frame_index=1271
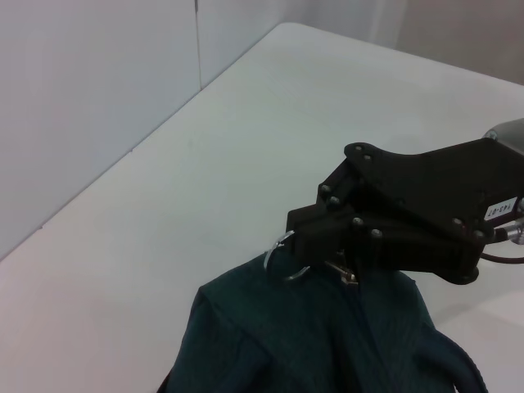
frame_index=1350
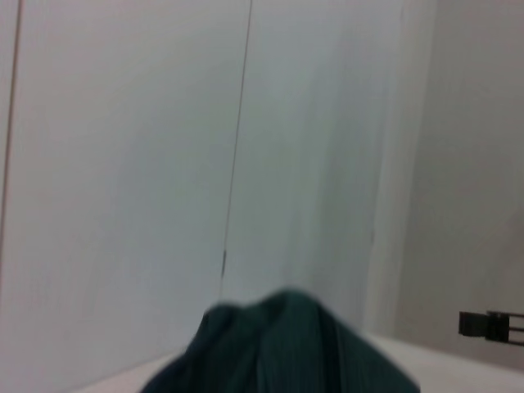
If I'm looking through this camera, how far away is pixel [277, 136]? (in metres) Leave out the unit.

0.855

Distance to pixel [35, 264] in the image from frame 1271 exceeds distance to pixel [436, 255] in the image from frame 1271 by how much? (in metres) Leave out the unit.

0.197

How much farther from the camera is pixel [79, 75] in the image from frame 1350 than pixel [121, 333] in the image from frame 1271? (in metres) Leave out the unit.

0.122

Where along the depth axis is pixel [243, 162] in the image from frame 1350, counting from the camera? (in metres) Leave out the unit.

0.783

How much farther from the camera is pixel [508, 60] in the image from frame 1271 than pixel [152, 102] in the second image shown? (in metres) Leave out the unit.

0.593

